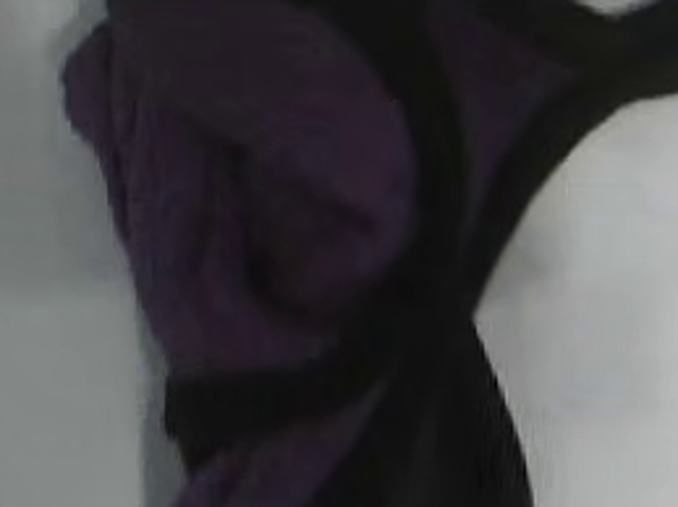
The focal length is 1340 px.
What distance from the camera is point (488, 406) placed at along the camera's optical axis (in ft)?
0.624

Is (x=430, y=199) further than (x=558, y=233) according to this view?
No

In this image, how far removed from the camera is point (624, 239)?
199 mm

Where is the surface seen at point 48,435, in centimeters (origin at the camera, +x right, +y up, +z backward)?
(-4.5, -2.8, -21.2)

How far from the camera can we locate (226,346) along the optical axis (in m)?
0.171

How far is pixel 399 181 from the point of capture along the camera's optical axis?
16.7 cm

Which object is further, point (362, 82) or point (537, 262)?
point (537, 262)

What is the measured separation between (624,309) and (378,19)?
0.062 meters

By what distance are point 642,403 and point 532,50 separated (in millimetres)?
57

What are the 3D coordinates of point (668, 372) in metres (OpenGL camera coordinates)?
(0.050, -0.018, -0.200)

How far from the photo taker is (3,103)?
0.685ft

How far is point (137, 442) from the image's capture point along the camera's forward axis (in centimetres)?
21.1

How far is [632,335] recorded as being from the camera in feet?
0.657

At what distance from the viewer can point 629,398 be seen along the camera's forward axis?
20.1cm

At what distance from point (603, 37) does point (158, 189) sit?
6.6 centimetres

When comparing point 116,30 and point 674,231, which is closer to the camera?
point 116,30

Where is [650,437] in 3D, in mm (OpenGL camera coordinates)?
(47, -28, -201)

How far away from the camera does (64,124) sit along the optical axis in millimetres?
208

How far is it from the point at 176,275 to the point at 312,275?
0.059 feet

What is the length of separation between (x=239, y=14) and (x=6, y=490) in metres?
0.091
